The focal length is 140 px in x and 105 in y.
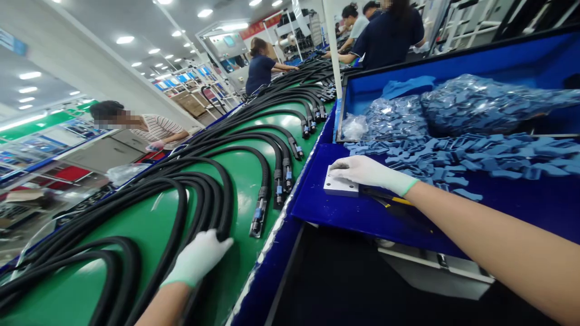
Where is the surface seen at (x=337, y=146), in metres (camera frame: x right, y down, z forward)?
(0.179, -0.089, 0.585)

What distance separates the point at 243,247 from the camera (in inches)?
16.88

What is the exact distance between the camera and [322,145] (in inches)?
23.41

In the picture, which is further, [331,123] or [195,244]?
[331,123]

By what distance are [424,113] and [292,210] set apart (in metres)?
0.641

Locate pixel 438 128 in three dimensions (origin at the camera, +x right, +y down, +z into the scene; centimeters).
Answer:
(52.1, -16.2, 51.2)

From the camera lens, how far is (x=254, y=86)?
84.19 inches

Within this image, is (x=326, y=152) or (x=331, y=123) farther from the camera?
(x=331, y=123)

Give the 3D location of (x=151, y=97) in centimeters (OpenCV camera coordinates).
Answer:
(-190.0, -114.7, 188.5)

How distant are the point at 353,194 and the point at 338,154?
24.2 cm

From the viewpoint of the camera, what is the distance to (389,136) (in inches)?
20.33

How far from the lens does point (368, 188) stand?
15.10 inches

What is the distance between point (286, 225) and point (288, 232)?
0.027 metres

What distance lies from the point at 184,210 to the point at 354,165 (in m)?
0.742

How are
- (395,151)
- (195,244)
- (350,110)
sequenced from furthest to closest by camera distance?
1. (350,110)
2. (395,151)
3. (195,244)

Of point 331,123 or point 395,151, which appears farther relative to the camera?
point 331,123

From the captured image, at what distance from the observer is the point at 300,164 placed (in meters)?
0.637

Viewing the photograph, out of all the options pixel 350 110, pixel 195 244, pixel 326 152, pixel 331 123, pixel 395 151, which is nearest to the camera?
pixel 195 244

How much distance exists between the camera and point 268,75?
2.114 metres

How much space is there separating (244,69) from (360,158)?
3.075m

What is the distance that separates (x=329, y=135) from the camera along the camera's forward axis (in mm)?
723

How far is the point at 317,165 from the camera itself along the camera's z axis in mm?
527

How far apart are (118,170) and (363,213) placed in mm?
1823
